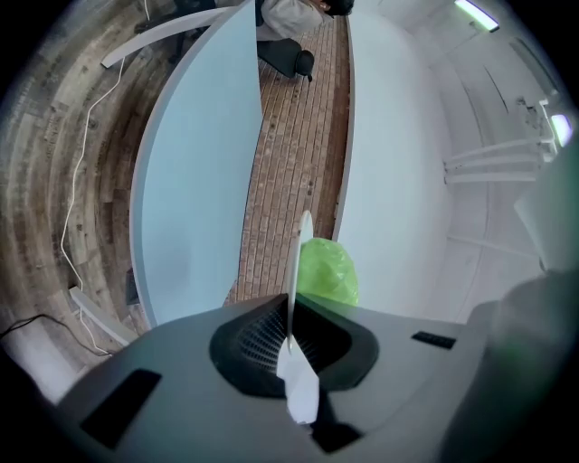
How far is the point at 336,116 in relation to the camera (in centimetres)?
89.0

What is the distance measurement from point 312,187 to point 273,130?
0.507 meters

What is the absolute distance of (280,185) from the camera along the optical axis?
924mm

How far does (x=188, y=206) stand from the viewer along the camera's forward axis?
27.4 centimetres

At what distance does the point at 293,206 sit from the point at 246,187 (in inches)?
13.63

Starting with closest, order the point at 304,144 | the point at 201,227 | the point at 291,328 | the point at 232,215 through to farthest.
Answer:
the point at 291,328 < the point at 201,227 < the point at 232,215 < the point at 304,144

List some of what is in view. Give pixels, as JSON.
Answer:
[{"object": "cabbage", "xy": [327, 270]}, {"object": "plate", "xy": [296, 263]}]

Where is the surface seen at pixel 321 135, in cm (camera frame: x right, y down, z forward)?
(24.8, -72.1, 90.5)

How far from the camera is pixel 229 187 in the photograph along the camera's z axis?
0.537 meters

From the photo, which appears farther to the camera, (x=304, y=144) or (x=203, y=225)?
(x=304, y=144)

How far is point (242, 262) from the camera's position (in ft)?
3.169

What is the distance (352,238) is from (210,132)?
96.0cm

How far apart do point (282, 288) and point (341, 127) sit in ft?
4.558

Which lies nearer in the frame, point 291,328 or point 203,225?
point 291,328

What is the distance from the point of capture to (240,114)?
16.81 inches

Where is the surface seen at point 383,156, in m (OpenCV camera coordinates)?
(0.718, -0.557, 0.850)

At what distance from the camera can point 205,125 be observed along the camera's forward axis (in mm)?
251

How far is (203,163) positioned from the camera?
0.295m
